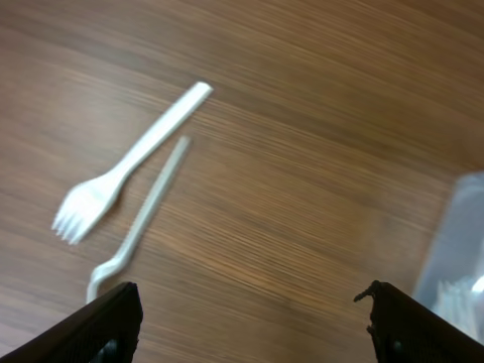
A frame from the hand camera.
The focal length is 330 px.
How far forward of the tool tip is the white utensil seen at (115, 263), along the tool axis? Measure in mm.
133 millimetres ahead.
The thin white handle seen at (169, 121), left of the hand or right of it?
My answer: left.
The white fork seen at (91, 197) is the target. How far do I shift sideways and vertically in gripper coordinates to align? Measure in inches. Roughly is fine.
Aligning the claw with the white fork seen at (91, 197) in gripper coordinates takes 5 inches left and 2 inches down.
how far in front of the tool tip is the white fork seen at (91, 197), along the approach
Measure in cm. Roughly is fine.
15 centimetres along the approach axis.
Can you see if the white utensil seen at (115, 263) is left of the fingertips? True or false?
True.
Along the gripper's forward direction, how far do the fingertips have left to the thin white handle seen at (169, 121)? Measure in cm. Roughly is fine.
Something like 19 centimetres.
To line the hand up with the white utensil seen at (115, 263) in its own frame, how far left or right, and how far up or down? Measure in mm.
Aligning the claw with the white utensil seen at (115, 263) in the end effector's frame takes 113 millimetres left and 100 millimetres down.
